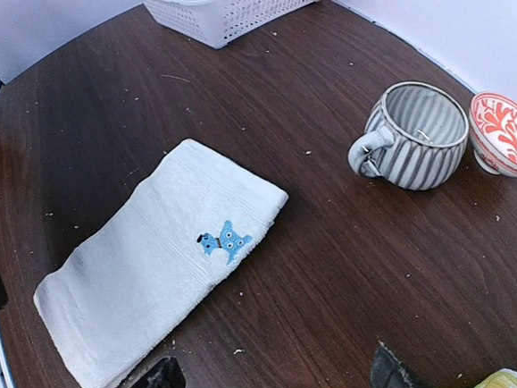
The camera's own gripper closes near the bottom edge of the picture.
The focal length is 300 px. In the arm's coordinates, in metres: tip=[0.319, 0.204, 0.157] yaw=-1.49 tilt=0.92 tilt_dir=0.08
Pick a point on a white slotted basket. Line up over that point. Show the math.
White slotted basket: at (213, 22)
Going straight down, the gripper lands at: (280, 370)
Gap right in the picture ≈ -0.081 m
Gap up in the picture ≈ 0.406 m
Picture right, in the arm's axes = (cos(yaw), sin(yaw)) = (cos(-1.49), sin(-1.49)) = (0.081, -0.997)
Picture up, in the arm's axes = (-sin(yaw), cos(yaw)) = (0.997, 0.081)
Move = gap right × picture right + gap up × picture up = -0.081 × (0.081, -0.997) + 0.406 × (0.997, 0.081) = (0.398, 0.114) m
Target = tip + move = (0.319, 0.204) + (0.398, 0.114) = (0.717, 0.318) m
Length of the move = √(0.398² + 0.114²) = 0.414 m
Lined up to begin with (within 0.02 m)? 0.414 ≥ 0.02, so no
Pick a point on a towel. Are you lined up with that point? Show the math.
Towel: at (127, 286)
Going straight down, the gripper lands at: (280, 370)
Gap right in the picture ≈ -0.136 m
Gap up in the picture ≈ 0.066 m
Picture right, in the arm's axes = (cos(yaw), sin(yaw)) = (cos(-1.49), sin(-1.49)) = (0.081, -0.997)
Picture up, in the arm's axes = (-sin(yaw), cos(yaw)) = (0.997, 0.081)
Move = gap right × picture right + gap up × picture up = -0.136 × (0.081, -0.997) + 0.066 × (0.997, 0.081) = (0.055, 0.141) m
Target = tip + move = (0.319, 0.204) + (0.055, 0.141) = (0.374, 0.345) m
Length of the move = √(0.055² + 0.141²) = 0.151 m
Lined up (within 0.02 m)? 0.151 ≥ 0.02, so no
